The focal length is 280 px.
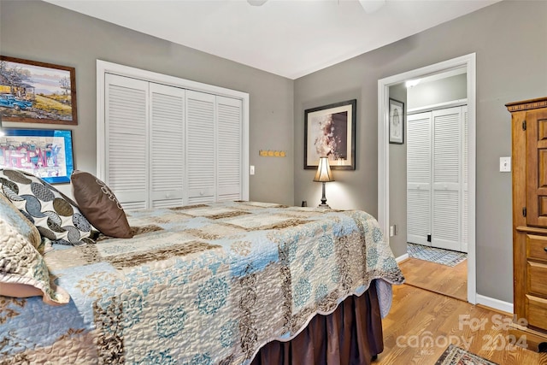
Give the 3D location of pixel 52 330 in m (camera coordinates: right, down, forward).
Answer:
(-0.50, 0.34, 0.63)

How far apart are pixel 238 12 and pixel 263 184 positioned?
6.79 ft

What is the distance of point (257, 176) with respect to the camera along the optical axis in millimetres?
3785

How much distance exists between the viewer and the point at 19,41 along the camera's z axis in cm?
216

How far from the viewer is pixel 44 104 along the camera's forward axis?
2252mm

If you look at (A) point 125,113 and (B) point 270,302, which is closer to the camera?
(B) point 270,302

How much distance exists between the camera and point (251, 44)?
3.04 meters

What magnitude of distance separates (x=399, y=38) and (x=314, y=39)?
87cm

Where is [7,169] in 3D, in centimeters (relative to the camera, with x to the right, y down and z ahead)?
(-99, -5, 104)

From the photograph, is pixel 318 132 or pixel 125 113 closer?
pixel 125 113

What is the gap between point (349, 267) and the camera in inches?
59.4

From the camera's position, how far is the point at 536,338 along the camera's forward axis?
174 cm

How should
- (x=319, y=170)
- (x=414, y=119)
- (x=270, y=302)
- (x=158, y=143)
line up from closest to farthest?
(x=270, y=302) → (x=158, y=143) → (x=319, y=170) → (x=414, y=119)

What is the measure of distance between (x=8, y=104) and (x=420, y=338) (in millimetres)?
3450

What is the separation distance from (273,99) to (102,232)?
125 inches

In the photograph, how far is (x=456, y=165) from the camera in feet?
12.9

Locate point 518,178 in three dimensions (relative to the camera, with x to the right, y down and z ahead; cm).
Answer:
(157, -3, 179)

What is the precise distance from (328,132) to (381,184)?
99 cm

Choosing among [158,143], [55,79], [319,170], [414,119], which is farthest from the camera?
[414,119]

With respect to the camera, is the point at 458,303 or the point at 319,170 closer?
the point at 458,303

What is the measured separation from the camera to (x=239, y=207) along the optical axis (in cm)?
225

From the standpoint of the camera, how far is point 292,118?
4.17 m

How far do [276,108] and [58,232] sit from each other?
10.8 feet
